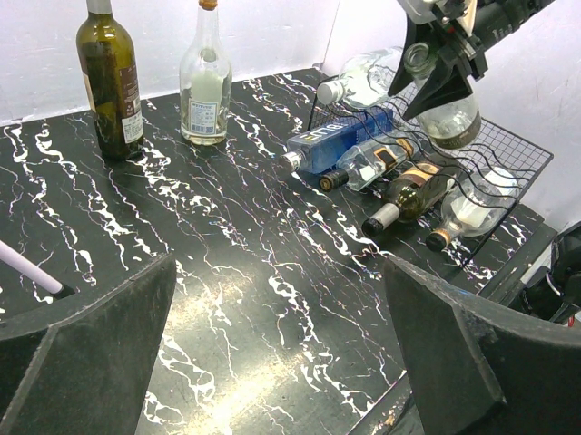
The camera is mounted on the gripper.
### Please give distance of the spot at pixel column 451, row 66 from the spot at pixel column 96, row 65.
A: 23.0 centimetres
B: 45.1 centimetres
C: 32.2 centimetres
B

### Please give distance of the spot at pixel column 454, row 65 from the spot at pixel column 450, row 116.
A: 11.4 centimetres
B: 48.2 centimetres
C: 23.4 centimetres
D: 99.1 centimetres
A

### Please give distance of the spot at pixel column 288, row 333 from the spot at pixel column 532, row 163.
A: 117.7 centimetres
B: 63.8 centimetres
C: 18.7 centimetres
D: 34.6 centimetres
B

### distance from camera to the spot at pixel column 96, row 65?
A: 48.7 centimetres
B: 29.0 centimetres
A

